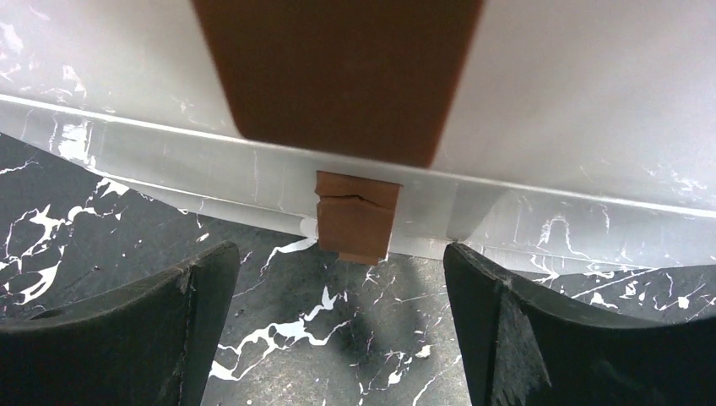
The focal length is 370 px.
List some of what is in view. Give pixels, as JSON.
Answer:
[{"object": "larger brown handle", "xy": [338, 76]}]

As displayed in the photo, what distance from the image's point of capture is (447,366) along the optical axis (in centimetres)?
20.5

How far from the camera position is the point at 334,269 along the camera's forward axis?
21.8cm

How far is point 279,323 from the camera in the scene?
21.1 centimetres

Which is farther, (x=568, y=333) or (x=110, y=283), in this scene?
(x=110, y=283)

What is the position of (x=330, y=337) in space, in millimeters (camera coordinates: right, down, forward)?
(-16, 74, 209)

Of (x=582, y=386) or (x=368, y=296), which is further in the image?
(x=368, y=296)

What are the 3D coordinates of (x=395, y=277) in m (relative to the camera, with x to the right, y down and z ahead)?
(0.022, 0.041, 0.216)

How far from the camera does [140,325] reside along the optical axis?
82mm

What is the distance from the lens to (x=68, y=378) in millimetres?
62

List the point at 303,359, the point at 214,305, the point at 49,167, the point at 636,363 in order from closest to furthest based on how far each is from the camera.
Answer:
the point at 636,363, the point at 214,305, the point at 303,359, the point at 49,167

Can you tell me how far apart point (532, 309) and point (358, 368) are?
5.89 inches

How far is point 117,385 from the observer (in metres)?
0.074

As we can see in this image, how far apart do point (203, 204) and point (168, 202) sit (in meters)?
0.022

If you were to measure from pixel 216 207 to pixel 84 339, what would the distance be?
16.2 cm

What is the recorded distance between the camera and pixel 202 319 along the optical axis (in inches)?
4.52

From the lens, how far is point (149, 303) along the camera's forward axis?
0.282 feet

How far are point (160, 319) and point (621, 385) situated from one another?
9.6 centimetres
